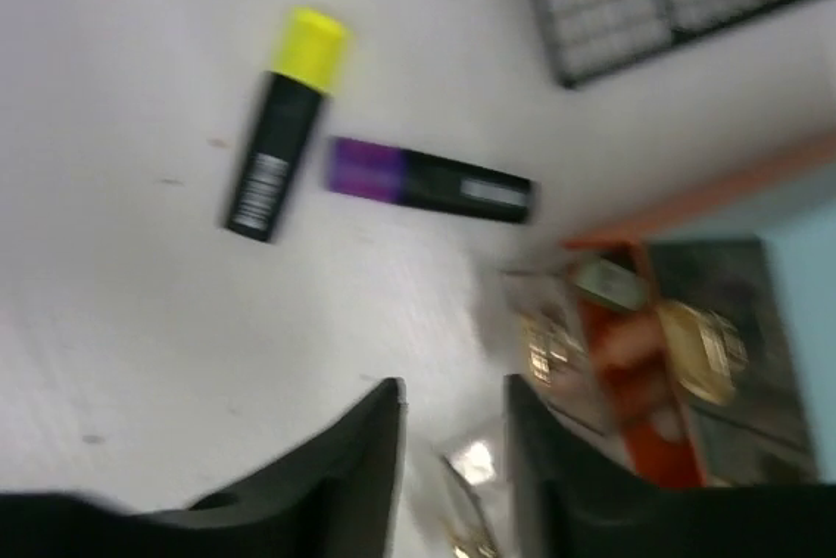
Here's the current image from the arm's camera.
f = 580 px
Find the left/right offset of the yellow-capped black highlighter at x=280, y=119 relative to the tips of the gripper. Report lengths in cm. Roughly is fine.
8cm left
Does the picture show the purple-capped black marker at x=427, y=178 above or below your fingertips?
above
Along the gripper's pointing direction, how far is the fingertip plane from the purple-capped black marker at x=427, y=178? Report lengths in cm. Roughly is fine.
~15cm
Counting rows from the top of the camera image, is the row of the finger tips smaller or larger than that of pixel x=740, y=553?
smaller
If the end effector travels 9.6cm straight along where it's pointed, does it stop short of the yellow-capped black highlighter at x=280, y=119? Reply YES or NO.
YES
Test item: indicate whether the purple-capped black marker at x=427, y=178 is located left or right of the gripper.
left
